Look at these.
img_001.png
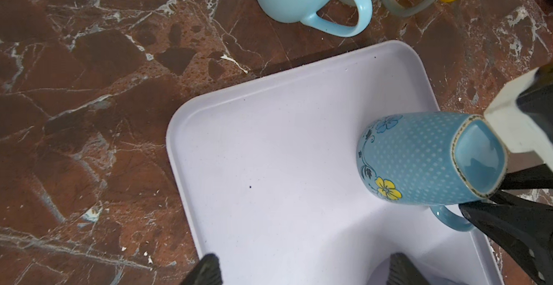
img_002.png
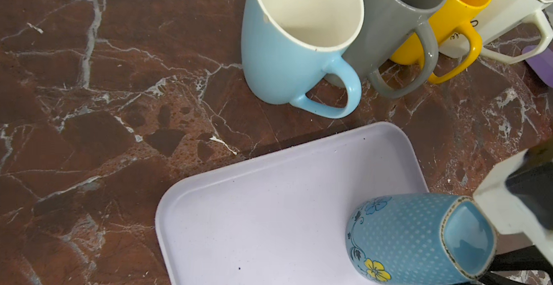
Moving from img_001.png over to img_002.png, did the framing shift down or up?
up

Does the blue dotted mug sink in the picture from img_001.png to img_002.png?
yes

